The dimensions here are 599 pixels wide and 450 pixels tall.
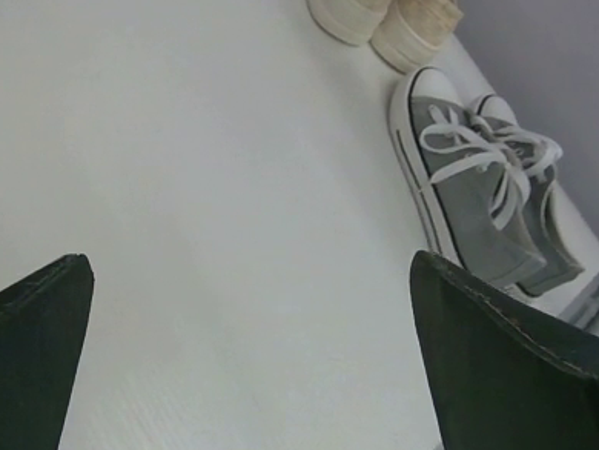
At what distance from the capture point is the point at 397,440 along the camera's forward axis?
17.71 inches

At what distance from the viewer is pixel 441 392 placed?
0.130 meters

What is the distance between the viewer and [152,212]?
0.405 meters

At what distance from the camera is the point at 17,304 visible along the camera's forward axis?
104 millimetres

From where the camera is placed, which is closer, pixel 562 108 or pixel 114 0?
pixel 114 0

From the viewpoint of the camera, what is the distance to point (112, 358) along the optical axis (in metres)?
0.345

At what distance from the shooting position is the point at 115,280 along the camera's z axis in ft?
1.203

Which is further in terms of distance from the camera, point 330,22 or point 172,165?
point 330,22

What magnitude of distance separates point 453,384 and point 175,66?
0.414 meters

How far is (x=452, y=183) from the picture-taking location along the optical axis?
1.877 feet

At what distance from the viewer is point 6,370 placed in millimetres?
97

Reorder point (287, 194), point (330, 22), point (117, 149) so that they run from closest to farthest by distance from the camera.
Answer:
point (117, 149) → point (287, 194) → point (330, 22)

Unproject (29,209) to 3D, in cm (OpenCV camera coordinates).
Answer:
(-16.4, -0.9, 35.1)

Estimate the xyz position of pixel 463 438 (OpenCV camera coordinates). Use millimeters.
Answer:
(30, 39, 116)

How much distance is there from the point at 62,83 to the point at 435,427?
37.8cm

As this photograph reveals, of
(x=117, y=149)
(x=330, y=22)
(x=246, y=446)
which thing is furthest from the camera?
(x=330, y=22)

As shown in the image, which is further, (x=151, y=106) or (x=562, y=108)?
(x=562, y=108)

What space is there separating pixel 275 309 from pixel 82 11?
0.272 metres

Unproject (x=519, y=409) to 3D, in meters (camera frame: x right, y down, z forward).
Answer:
(0.032, 0.027, 0.092)

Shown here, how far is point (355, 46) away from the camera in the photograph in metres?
0.657

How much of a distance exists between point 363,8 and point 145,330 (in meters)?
0.412

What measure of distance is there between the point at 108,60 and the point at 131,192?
0.113m

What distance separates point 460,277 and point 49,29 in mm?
393
